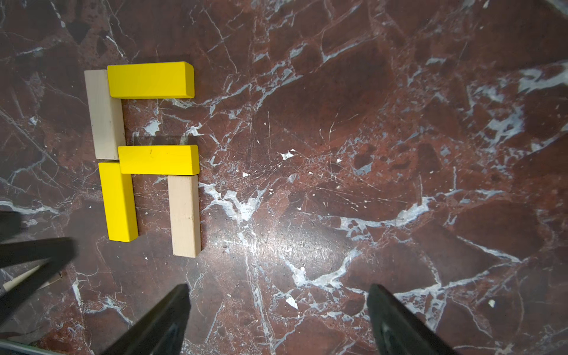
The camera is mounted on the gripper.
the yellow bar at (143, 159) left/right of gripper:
Left
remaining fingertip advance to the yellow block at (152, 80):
16.0 centimeters
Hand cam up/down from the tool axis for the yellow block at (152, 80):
Up
